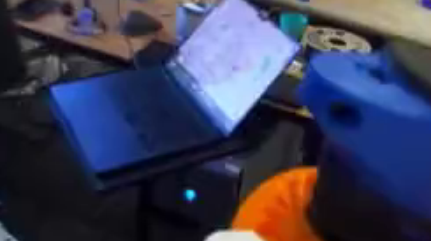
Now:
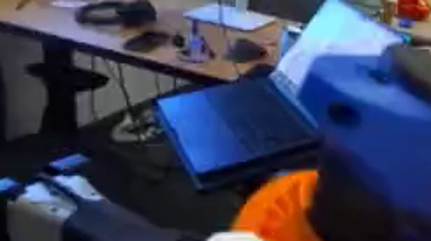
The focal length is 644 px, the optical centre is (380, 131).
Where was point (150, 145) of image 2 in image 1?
[31, 100]
